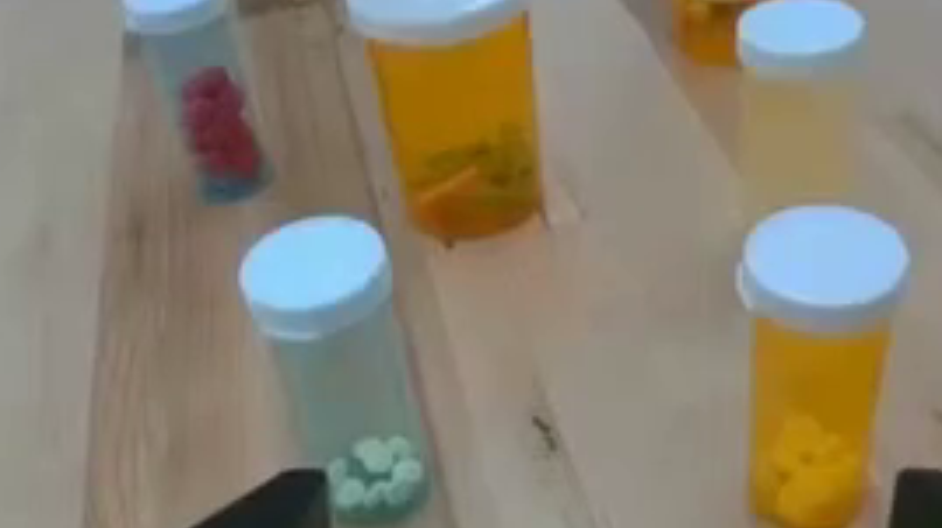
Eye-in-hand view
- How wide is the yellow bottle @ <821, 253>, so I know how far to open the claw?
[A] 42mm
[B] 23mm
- [B]
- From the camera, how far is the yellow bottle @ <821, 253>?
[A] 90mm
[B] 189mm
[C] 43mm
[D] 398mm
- [B]
